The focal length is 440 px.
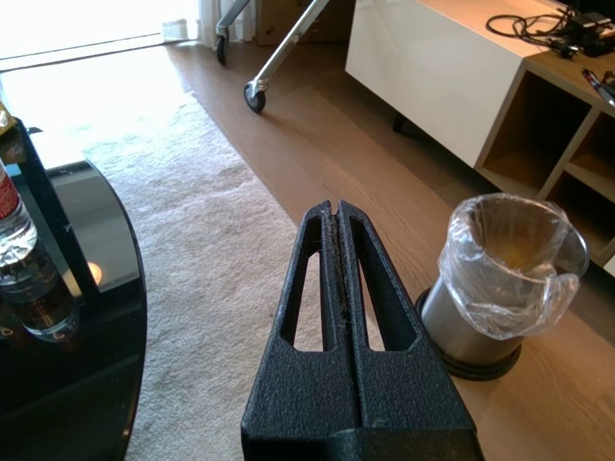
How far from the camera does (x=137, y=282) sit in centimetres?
43.7

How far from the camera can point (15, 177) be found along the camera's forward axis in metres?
0.529

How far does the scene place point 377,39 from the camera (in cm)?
136.9

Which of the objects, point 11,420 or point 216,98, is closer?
point 11,420

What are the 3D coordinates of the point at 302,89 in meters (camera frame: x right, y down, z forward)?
(-0.021, -0.519, 1.646)

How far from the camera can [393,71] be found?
135.6 centimetres

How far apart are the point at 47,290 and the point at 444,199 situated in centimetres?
107.9

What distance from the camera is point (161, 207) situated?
3.744ft

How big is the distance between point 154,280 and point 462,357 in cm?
67.5

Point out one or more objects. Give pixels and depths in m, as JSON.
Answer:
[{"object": "bin", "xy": [505, 280], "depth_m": 0.670}]

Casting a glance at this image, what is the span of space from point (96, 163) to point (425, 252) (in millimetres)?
943

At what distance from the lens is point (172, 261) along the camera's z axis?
1.021 metres

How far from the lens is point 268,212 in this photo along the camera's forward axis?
1165 mm

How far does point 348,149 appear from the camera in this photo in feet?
4.625

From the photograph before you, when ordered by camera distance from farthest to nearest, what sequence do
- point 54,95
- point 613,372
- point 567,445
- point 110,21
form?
point 110,21
point 54,95
point 613,372
point 567,445

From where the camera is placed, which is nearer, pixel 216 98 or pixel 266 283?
pixel 266 283

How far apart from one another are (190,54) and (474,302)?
1.523 metres

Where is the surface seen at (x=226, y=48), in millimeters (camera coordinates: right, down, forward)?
(-320, -716, 1738)
